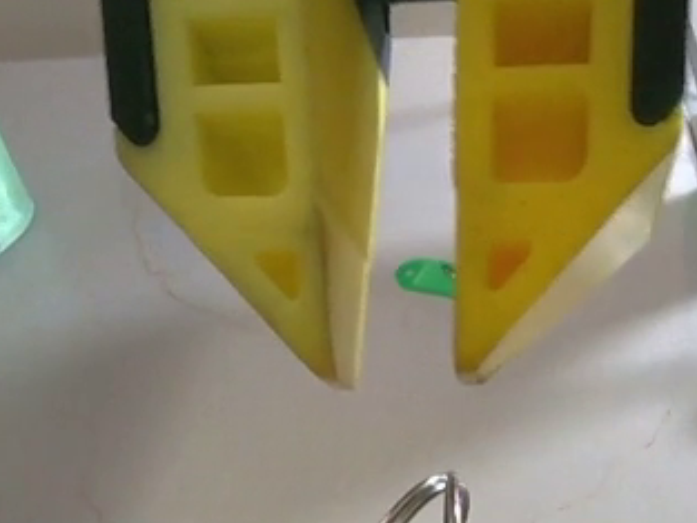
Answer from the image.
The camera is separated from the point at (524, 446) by 33.0 centimetres.
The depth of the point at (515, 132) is 9.9 centimetres.
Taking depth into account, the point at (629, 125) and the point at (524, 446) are 25.4 centimetres apart.
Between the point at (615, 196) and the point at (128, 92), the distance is 5.8 centimetres.
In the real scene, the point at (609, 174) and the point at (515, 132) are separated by 1.2 centimetres, point to point.
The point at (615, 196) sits 9.4 centimetres from the camera.
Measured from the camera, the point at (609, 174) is 9.4 centimetres away.
